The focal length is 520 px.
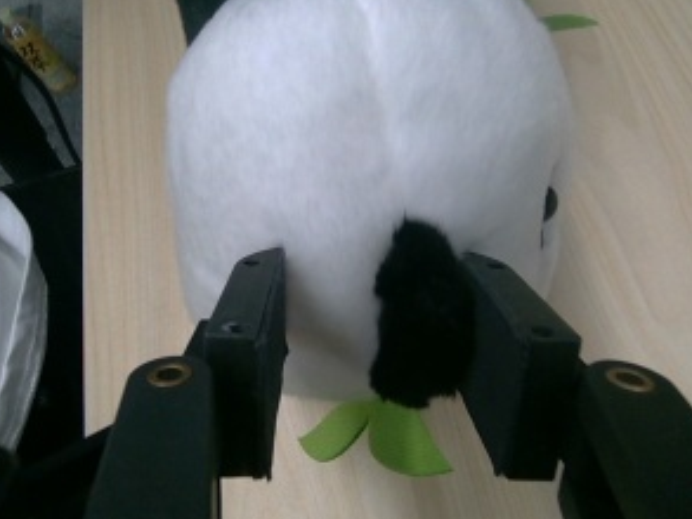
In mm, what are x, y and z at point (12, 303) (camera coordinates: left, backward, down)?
(201, -297, 26)

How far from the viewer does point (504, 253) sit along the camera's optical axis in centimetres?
11.0

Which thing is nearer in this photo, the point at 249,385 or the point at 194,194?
the point at 249,385

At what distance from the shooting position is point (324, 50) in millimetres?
107

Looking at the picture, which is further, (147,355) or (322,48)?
(147,355)

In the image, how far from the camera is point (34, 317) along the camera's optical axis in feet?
0.988

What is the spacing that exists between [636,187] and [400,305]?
17.4cm

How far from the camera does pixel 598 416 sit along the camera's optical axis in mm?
62

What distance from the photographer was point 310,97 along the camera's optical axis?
0.110m

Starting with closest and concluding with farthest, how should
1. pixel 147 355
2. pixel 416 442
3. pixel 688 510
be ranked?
pixel 688 510
pixel 416 442
pixel 147 355

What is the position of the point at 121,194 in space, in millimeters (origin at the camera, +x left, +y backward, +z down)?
(110, -245, -32)

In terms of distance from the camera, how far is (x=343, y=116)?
110 millimetres

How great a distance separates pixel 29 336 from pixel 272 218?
269 millimetres

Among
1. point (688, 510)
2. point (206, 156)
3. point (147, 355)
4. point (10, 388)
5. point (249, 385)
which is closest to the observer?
point (688, 510)

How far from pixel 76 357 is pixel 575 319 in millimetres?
290

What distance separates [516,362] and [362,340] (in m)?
0.039

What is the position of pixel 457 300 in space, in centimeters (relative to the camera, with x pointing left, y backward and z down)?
(-1.9, -9.0, 0.7)

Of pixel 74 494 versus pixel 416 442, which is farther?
pixel 416 442

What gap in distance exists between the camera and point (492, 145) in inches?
3.80

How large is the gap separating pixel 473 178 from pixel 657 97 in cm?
19.2

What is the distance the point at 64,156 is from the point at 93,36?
3.116ft

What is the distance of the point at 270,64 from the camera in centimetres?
9.7

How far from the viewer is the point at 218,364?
71 mm
